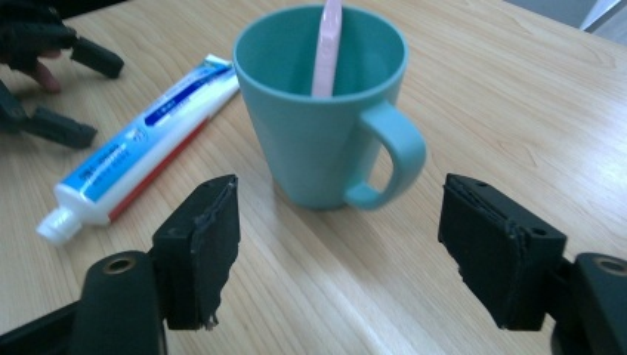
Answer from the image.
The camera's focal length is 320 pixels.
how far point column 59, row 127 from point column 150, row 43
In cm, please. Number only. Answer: 16.5
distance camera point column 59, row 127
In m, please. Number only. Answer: 0.234
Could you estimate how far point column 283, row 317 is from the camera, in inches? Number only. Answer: 7.0
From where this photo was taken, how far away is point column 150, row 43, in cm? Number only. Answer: 35.4
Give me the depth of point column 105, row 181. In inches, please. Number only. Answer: 7.9
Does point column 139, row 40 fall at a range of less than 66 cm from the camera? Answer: Yes.
